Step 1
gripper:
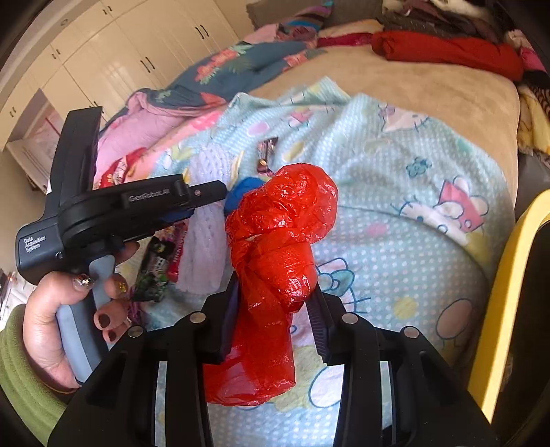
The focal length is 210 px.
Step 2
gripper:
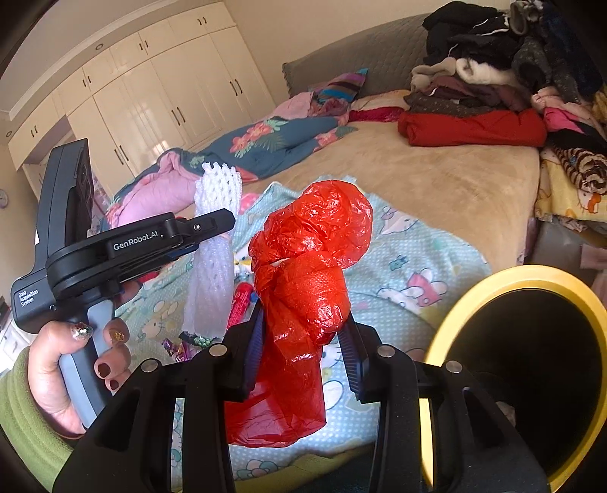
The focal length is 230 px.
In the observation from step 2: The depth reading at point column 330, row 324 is 0.097 m.
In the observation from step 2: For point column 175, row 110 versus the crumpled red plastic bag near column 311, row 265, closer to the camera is the crumpled red plastic bag near column 311, row 265.
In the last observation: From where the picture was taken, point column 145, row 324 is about 0.417 m away.
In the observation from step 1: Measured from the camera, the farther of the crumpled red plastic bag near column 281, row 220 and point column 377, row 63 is point column 377, row 63.
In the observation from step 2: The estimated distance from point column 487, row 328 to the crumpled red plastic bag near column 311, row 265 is 0.234 m.
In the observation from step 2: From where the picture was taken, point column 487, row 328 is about 0.187 m away.
